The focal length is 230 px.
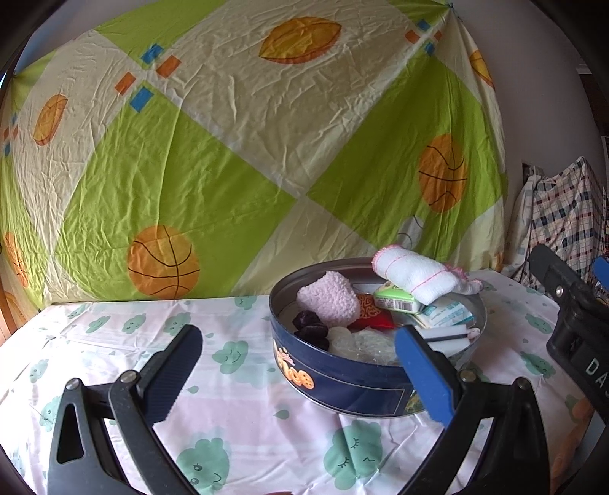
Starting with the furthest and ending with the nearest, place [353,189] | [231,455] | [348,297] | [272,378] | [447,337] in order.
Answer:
[353,189]
[348,297]
[272,378]
[447,337]
[231,455]

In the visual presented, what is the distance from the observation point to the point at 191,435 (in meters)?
0.15

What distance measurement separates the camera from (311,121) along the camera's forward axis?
31.3 cm

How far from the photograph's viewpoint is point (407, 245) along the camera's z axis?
1.361 feet

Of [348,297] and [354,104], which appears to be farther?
[354,104]

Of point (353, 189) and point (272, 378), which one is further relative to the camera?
point (353, 189)

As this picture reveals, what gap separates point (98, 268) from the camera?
0.33 m

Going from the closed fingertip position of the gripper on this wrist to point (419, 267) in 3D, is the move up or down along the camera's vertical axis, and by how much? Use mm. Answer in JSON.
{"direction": "up", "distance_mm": 26}

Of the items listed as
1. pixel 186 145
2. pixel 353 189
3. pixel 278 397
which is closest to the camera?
pixel 278 397

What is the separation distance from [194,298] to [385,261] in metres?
0.34

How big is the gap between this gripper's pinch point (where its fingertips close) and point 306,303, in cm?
15.6

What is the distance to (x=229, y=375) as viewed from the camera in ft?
0.75

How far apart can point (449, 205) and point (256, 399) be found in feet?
1.57

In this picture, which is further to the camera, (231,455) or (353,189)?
(353,189)

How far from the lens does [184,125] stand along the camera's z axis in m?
0.28

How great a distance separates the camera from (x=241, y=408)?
185 mm

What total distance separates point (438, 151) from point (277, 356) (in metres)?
0.45

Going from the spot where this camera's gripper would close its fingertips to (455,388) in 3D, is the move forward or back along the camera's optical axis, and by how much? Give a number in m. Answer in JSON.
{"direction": "back", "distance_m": 0.073}

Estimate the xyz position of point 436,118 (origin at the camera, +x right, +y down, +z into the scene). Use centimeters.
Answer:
(27.9, -28.4, 34.2)

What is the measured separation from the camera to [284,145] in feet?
1.05

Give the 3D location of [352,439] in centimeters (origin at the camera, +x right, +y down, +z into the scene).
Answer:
(4.5, 14.6, 14.5)

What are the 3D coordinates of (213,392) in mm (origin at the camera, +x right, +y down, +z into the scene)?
(-87, 136, 203)

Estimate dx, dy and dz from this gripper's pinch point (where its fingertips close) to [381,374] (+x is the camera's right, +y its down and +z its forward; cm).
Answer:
(6.1, 4.7, 1.4)

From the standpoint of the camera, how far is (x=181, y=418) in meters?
0.16

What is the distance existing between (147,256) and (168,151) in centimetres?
17.9

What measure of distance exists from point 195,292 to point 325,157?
1.066 feet

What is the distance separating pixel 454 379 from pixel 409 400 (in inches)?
4.64
